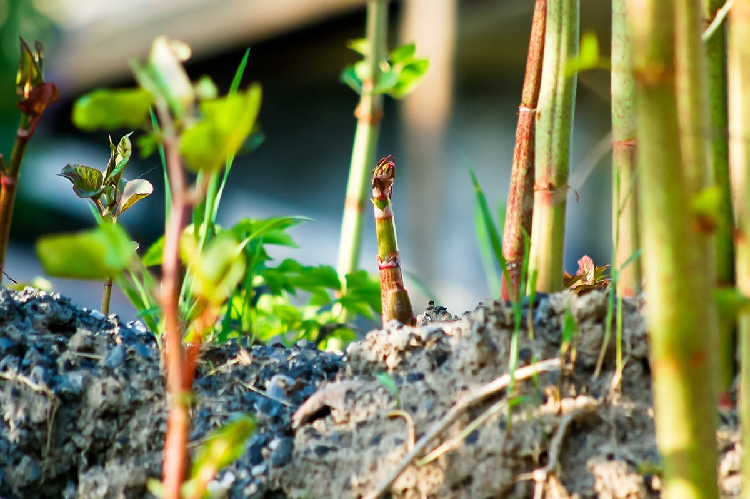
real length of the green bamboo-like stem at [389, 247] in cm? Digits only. 11.0
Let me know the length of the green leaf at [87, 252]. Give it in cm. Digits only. 4.2
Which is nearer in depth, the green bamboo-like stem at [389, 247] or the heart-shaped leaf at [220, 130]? heart-shaped leaf
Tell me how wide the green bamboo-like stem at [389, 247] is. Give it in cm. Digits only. 1.3
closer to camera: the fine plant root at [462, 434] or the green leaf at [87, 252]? green leaf
